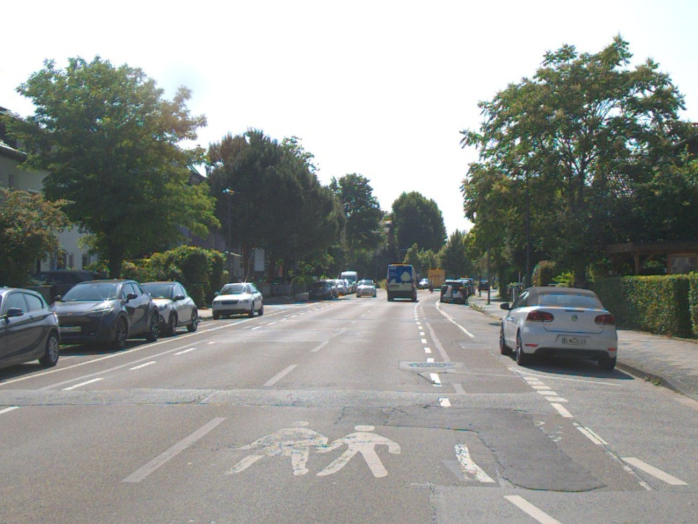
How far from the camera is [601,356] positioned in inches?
618

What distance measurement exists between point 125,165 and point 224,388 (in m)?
26.5

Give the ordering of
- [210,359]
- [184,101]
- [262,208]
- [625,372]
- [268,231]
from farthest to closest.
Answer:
[262,208] > [268,231] > [184,101] > [210,359] > [625,372]

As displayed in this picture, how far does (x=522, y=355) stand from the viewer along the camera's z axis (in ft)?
51.7

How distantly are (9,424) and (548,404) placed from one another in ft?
20.3

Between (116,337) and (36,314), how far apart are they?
4.26 metres

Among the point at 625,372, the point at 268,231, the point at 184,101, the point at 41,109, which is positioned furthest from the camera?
the point at 268,231

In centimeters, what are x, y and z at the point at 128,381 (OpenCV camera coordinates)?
(-329, 170, 1288)

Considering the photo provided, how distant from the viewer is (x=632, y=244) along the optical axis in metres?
27.3

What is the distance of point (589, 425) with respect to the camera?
8.96 meters

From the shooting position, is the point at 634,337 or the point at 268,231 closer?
the point at 634,337

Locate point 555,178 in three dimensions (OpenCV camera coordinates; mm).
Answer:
(7965, -3083, 33516)

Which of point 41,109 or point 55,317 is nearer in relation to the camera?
point 55,317

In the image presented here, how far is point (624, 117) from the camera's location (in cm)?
3596

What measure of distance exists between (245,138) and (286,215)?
765 cm

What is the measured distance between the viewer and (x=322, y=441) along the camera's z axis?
7.96m

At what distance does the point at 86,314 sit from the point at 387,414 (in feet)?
36.0

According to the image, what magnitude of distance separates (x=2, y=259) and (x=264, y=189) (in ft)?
138

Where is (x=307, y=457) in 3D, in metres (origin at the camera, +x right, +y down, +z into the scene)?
(-0.34, 1.52, 7.06)

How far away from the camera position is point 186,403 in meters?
10.5

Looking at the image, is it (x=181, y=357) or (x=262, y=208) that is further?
(x=262, y=208)

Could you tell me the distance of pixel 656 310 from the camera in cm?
2352

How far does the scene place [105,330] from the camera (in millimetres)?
19151
